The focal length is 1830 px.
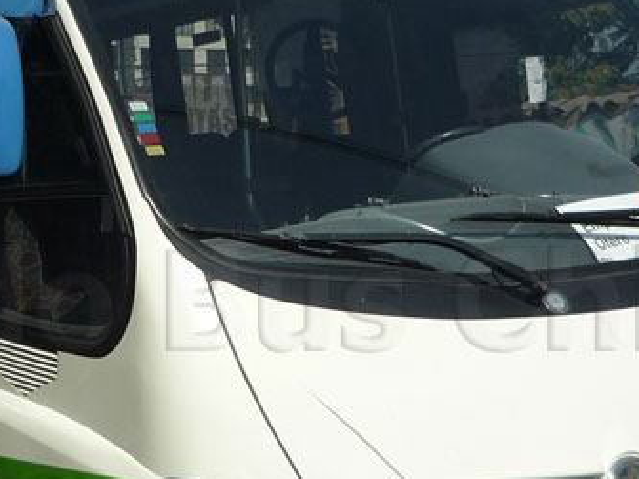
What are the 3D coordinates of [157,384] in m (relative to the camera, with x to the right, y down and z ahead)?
(-0.39, 0.35, 4.41)

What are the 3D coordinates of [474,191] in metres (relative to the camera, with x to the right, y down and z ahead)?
(0.42, -0.13, 5.03)

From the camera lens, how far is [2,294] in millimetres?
5068

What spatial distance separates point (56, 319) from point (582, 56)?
6.05ft

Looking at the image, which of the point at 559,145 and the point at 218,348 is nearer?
the point at 218,348

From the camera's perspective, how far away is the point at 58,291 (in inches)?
191

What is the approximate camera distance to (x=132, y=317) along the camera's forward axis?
178 inches

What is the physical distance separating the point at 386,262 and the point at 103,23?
1.04 m

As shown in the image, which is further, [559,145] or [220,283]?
[559,145]

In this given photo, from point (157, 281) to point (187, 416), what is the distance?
0.36 metres

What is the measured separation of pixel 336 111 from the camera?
16.6ft

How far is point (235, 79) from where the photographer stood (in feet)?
16.6

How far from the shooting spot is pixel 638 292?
4.86 metres

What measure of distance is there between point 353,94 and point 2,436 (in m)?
1.35

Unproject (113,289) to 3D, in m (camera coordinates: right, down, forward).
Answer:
(-0.52, 0.13, 4.62)

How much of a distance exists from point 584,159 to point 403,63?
580mm

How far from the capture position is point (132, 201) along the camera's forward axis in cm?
461

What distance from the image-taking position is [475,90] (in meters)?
5.35

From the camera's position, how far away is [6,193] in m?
5.08

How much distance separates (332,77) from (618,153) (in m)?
0.87
